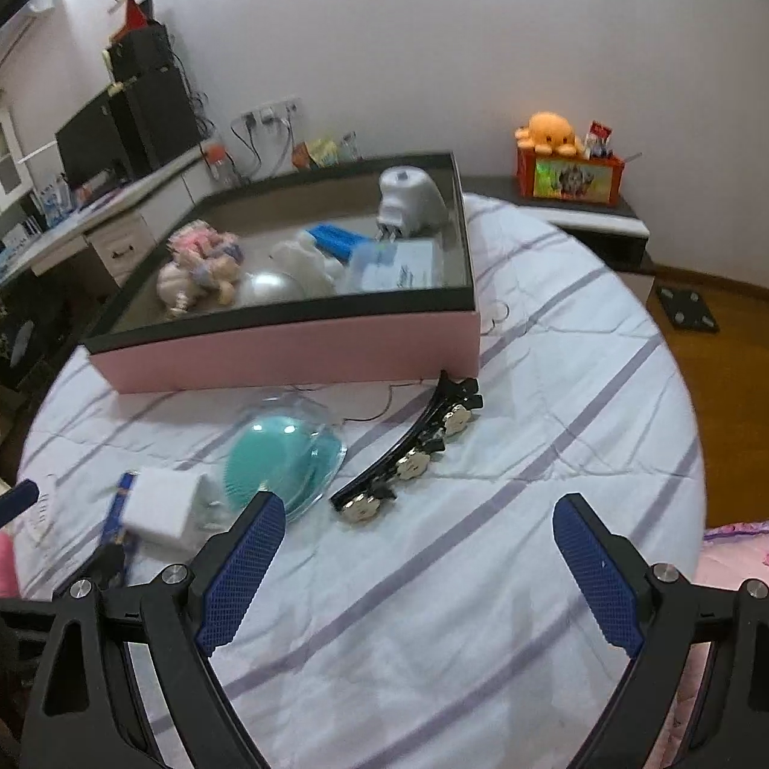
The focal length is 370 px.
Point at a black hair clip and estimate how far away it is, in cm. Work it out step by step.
Position in the image: (452, 405)
Endpoints: (347, 519), (472, 378)
Span in the image = √((472 - 347)² + (519 - 378)²) = 188 px
Real span ≈ 9.4 cm
Distance from the camera = focal length · real span / span in the image = 370 · 9.4 / 188 = 18.5 cm
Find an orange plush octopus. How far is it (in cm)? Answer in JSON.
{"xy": [545, 133], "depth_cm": 83.5}
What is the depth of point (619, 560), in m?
0.073
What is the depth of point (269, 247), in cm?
32.1
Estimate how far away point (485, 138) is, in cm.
103.8
